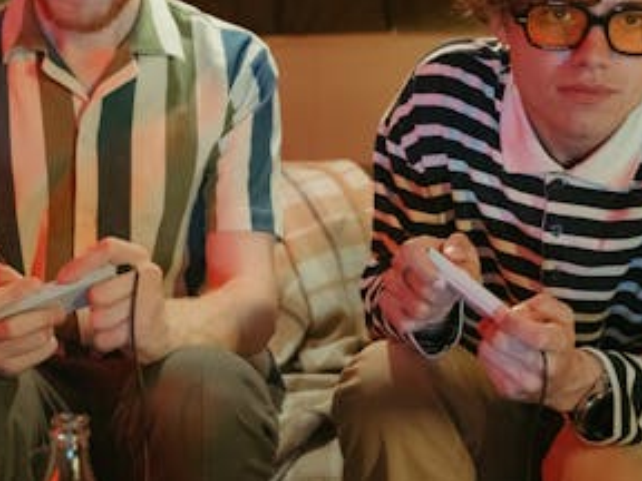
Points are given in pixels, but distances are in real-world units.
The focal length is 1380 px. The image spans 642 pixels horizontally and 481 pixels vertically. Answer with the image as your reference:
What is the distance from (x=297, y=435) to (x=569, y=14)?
24.7 inches

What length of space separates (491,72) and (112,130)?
0.43 m

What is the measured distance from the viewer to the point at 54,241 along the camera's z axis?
1.52m

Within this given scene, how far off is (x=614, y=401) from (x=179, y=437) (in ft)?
1.36

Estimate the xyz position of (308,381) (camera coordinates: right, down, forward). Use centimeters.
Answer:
(-2, 21, 204)

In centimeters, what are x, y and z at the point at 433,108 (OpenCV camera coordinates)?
(13, -15, 155)

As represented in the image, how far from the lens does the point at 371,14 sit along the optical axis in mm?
5195

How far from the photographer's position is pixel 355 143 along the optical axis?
5.32 meters

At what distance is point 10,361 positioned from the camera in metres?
1.25

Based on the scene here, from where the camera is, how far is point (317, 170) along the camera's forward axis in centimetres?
241

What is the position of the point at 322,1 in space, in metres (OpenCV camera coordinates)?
(0.00, -0.92, 5.26)

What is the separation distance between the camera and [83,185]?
4.98 ft

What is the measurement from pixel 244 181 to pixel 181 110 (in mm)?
108

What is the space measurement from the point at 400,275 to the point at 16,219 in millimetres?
439

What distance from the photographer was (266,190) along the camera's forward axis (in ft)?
5.06

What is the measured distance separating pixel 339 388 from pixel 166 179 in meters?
0.30

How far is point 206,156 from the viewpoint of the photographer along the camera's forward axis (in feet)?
5.07

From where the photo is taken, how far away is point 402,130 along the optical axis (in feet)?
5.19
